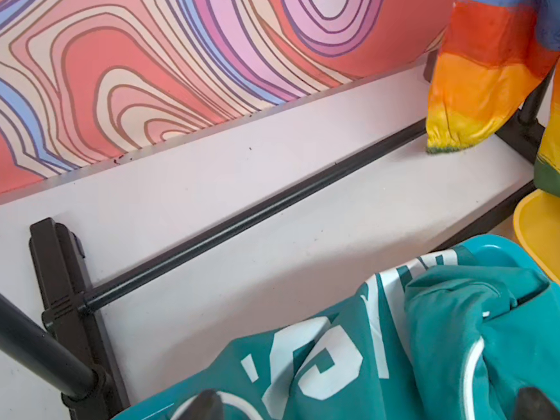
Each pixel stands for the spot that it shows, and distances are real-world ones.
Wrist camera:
Operator: How far does point (43, 352) sit from point (52, 216)? Don't use digits.
Robot: Twenty-seven centimetres.
Operator: Point (191, 211) from point (118, 161), distance? Don't use digits.
Robot: Fifteen centimetres.
Operator: What distance is point (38, 180) from the camera at? Don't use digits.
Robot: Sixty-three centimetres.
Operator: Which one is closer up, point (43, 352) or point (118, 161)?
Robot: Point (43, 352).
Operator: Compute the depth of point (120, 352) in camera coordinates. Don't use digits.
Robot: Forty-six centimetres.
Operator: Need depth of point (52, 216) from the camera. Don't use digits.
Robot: Fifty-eight centimetres.
Operator: Checking: how far is point (245, 193) from my camera right now? Don't use digits.
Robot: Fifty-six centimetres.
Operator: I want to know how far point (191, 211) is from the camera. Don't use digits.
Robot: Fifty-six centimetres.
